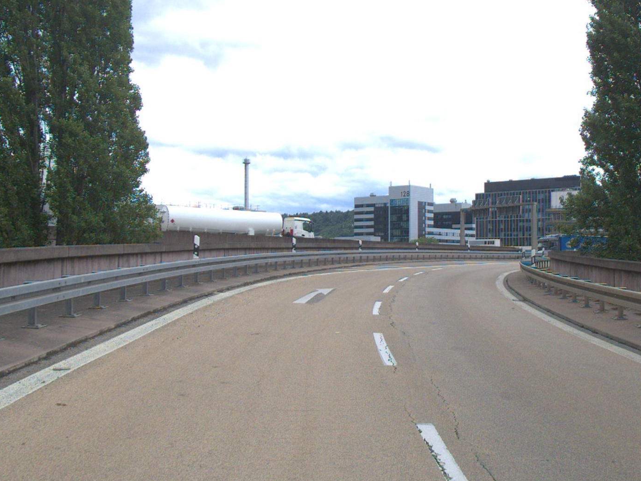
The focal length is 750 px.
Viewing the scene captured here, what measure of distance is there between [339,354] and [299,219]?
60.1 metres

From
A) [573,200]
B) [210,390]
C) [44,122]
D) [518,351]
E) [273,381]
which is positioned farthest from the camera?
[44,122]

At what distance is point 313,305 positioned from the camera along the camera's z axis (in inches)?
644

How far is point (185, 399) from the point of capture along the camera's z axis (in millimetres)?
6963

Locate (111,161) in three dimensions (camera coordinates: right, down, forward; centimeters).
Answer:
(-803, -292, 2945)

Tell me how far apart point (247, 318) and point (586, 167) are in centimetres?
1992

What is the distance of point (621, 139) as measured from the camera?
2601 cm

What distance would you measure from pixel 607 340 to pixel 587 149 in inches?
724

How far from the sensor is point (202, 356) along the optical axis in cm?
933

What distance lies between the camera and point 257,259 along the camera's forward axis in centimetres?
2520

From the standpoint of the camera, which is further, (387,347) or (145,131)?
(145,131)

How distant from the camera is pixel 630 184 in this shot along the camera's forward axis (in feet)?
87.7

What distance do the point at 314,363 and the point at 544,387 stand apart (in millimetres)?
2704

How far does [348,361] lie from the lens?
30.5 feet

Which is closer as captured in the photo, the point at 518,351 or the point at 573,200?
the point at 518,351

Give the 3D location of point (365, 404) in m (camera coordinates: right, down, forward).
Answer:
(0.43, 1.46, 7.00)

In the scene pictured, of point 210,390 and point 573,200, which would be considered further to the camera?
point 573,200

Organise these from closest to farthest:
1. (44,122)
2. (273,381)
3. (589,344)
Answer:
(273,381) < (589,344) < (44,122)

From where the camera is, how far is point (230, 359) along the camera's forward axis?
9236mm

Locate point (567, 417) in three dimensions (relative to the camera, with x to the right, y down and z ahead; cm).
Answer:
(222, 152, 664)

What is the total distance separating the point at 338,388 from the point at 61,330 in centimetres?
484

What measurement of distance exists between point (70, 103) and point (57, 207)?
259 inches

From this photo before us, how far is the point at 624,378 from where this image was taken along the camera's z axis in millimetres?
8630
